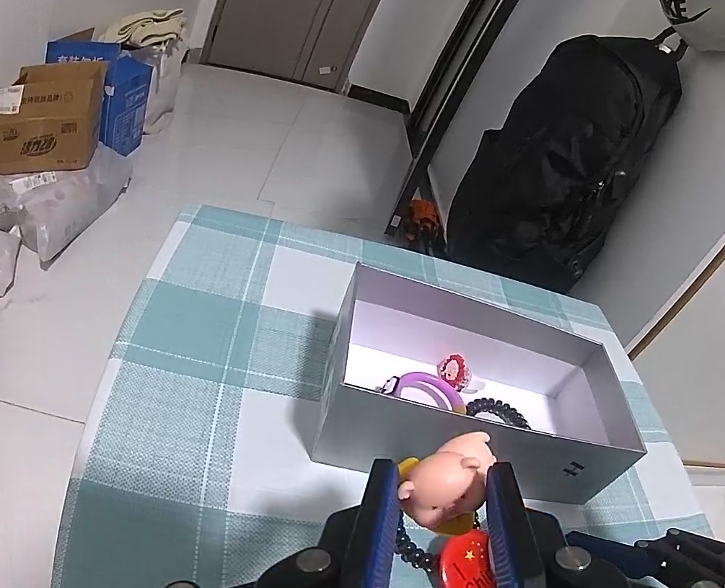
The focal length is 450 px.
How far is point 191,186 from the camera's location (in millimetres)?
1184

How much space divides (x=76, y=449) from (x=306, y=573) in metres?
0.682

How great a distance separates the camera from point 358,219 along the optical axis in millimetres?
1316

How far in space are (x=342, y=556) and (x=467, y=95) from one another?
1.507 metres

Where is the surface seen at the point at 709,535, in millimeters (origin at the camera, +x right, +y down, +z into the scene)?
(276, 188, 236)

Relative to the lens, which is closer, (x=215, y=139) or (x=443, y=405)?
(x=443, y=405)

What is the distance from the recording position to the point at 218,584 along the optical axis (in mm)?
153

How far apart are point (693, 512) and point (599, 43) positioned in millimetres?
577

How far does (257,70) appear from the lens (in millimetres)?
2245

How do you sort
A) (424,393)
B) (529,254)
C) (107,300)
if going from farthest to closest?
(107,300) → (529,254) → (424,393)

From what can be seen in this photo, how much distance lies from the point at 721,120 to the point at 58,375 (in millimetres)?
1058

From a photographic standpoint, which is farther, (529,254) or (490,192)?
(490,192)

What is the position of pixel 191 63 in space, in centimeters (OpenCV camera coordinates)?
(-99.5, -131.1, 213.1)

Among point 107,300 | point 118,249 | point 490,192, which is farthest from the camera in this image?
point 118,249

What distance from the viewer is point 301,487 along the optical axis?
0.667 ft

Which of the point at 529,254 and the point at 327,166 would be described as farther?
the point at 327,166

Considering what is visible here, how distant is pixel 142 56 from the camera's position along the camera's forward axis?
1095mm

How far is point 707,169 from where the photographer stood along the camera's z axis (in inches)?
16.32

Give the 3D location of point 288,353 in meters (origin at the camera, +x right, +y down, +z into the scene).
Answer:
(-0.046, 0.036, 0.271)

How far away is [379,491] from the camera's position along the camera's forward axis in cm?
9.2

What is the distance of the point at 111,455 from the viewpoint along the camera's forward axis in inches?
7.09

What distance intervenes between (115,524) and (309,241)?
0.268 meters

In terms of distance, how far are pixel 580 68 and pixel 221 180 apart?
103.5 centimetres
